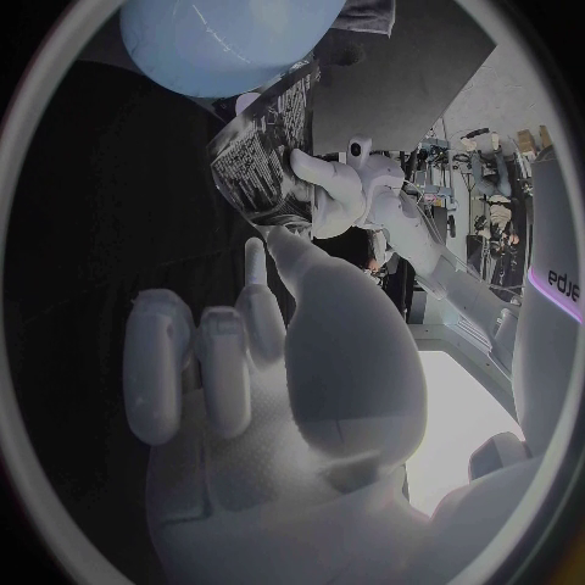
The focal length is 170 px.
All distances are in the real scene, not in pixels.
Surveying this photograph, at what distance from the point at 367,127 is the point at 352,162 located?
1.088 feet

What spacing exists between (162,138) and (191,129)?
0.187 metres

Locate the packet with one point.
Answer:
[262,146]

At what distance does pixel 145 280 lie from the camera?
18.06 inches

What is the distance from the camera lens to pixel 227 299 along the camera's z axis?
0.935 meters

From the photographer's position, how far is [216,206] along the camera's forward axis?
31.37 inches

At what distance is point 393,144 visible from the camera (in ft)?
1.417

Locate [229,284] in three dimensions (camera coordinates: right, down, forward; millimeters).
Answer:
(-353, -33, 952)

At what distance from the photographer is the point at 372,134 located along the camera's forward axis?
406mm

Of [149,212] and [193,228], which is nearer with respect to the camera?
[149,212]

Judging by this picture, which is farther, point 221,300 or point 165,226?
point 221,300

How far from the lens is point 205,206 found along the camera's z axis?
0.724 meters

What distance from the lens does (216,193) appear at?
30.77 inches

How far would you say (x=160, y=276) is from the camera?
520 mm

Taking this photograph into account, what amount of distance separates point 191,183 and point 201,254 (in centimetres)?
28.0

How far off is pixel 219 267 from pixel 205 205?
0.927 ft

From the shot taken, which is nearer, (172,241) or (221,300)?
(172,241)

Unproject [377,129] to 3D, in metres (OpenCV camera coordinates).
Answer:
(0.282, -0.411, 0.378)
